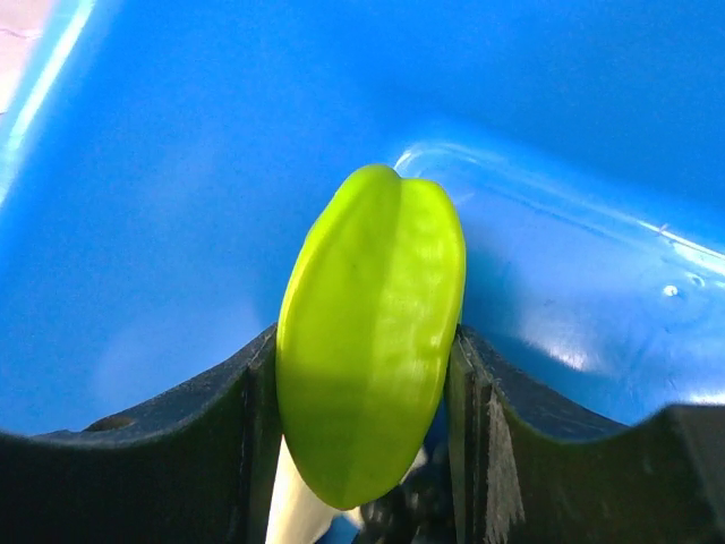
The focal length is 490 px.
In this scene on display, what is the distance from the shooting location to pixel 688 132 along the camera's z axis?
0.120 meters

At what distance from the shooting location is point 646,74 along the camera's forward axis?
4.38 inches

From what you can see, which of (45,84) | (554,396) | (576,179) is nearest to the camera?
(554,396)

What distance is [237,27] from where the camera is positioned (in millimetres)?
140

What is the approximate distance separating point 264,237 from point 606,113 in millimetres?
119

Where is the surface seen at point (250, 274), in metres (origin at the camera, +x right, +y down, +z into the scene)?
(-0.041, 0.001, 0.186)

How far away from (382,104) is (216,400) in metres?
0.135

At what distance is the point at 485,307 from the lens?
184 millimetres

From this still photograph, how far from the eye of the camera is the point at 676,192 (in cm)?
14.6

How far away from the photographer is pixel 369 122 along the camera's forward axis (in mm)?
190

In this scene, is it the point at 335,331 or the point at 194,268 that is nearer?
the point at 335,331

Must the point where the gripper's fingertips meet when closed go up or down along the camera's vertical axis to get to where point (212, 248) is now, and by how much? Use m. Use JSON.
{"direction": "up", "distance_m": 0.026}

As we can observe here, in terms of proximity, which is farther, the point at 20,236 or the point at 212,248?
the point at 212,248

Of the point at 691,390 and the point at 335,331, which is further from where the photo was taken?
the point at 691,390

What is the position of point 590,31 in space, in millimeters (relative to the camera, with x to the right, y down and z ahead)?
(53, -56, 109)

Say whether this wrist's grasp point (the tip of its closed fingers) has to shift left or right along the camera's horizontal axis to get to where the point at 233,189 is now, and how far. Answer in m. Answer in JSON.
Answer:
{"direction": "left", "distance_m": 0.044}

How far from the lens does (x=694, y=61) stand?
100 mm

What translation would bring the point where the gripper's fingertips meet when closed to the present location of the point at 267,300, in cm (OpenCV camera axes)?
(-4.0, -0.7, 4.9)

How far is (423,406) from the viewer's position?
12.8 centimetres

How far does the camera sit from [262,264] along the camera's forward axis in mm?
187

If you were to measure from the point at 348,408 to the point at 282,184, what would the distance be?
86mm

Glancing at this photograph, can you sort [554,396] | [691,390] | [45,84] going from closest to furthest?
[554,396] < [45,84] < [691,390]

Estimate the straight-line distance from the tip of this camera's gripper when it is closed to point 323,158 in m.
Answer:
0.071

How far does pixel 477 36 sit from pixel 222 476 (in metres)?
0.125

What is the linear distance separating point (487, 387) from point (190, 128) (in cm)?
11.1

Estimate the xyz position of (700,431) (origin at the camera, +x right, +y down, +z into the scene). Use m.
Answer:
(0.023, 0.011, 0.032)

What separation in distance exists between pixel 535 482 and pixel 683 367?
0.411 feet
